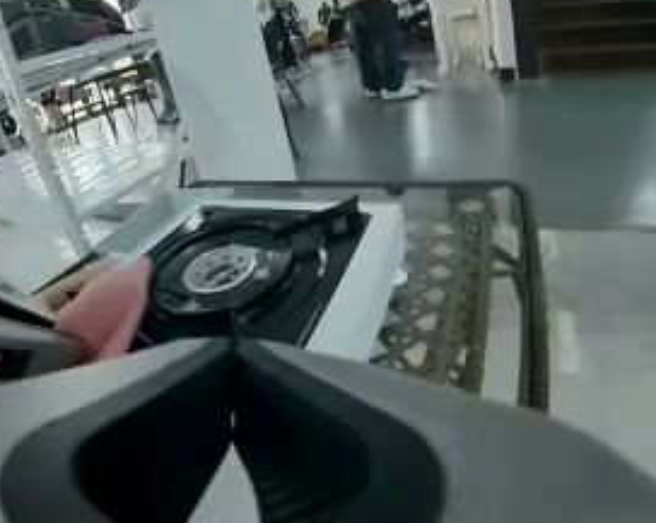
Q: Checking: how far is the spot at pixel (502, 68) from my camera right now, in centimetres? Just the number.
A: 224.3
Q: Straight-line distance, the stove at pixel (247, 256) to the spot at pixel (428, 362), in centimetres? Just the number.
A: 18.3
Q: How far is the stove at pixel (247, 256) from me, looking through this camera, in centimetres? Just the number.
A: 32.8
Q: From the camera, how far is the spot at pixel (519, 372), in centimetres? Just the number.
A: 29.7
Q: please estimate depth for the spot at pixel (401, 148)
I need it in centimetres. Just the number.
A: 181.6
